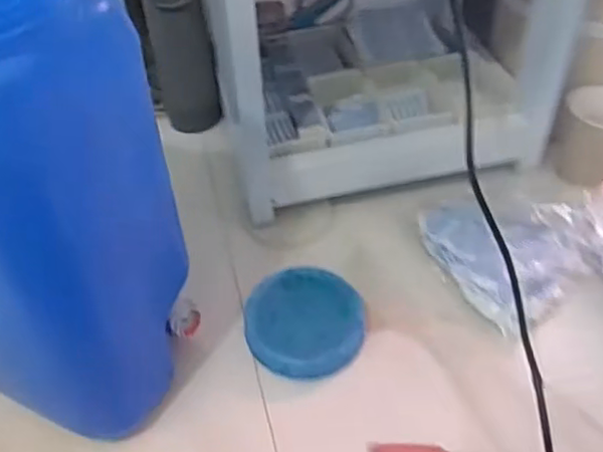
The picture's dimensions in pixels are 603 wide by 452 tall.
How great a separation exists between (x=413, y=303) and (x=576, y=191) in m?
0.25

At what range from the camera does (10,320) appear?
0.46 metres

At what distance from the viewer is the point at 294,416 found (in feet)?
1.97

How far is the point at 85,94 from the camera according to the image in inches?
14.68

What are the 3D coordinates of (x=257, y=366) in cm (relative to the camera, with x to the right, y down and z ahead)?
(-4.4, 13.5, 62.8)

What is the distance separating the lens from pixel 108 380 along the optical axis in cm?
50.9

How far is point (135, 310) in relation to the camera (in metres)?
0.49

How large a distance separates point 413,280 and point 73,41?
454 mm

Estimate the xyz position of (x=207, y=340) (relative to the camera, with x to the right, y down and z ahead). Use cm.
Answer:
(-9.5, 11.4, 64.4)

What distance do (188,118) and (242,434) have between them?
0.45 meters

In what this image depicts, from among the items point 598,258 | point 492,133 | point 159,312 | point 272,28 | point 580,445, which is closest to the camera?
point 159,312

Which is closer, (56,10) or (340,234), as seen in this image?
(56,10)

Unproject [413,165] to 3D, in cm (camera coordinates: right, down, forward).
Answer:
(12.9, -7.1, 75.0)

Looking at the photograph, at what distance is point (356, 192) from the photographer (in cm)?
75.9

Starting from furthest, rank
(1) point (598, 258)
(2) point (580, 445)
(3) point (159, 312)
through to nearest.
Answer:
(1) point (598, 258)
(2) point (580, 445)
(3) point (159, 312)

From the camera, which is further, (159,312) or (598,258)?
(598,258)

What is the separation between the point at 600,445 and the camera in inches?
23.27

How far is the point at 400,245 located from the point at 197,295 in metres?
0.23

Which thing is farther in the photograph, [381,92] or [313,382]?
[381,92]

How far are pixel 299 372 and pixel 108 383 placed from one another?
0.19m

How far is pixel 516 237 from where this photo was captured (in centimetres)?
70.2

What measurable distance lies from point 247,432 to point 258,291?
138mm

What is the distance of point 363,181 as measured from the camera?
753mm
